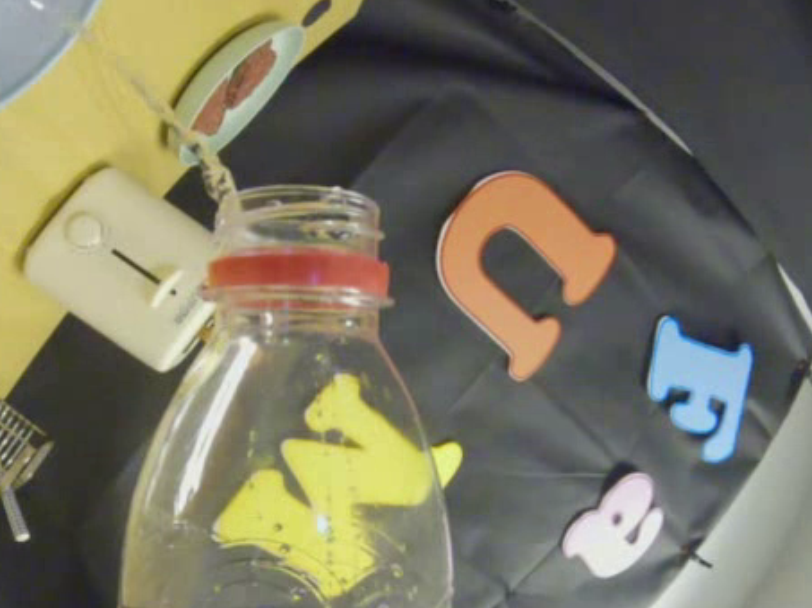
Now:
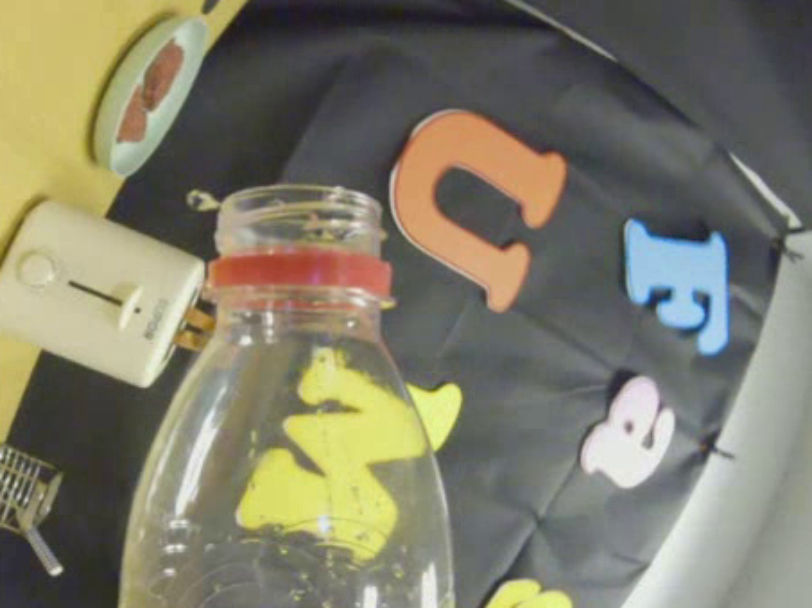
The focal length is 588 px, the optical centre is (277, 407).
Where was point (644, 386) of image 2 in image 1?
[641, 482]
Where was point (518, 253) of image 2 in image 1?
[550, 327]
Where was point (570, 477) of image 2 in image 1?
[549, 557]
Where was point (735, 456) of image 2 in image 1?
[712, 566]
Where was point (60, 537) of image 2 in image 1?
[33, 504]
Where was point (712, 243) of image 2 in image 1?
[740, 353]
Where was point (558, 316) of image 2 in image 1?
[573, 397]
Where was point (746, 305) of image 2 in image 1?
[758, 421]
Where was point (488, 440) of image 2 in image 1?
[477, 504]
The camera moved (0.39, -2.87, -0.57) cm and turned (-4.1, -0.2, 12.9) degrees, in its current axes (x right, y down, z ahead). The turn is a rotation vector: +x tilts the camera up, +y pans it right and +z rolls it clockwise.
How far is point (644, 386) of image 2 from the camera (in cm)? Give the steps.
In image 1: (641, 482)
Lens distortion: too large to triangulate
Estimated depth ≈ 102.1 cm
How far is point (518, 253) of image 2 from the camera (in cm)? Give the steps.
In image 1: (550, 327)
Lens distortion: too large to triangulate
Estimated depth ≈ 88.6 cm
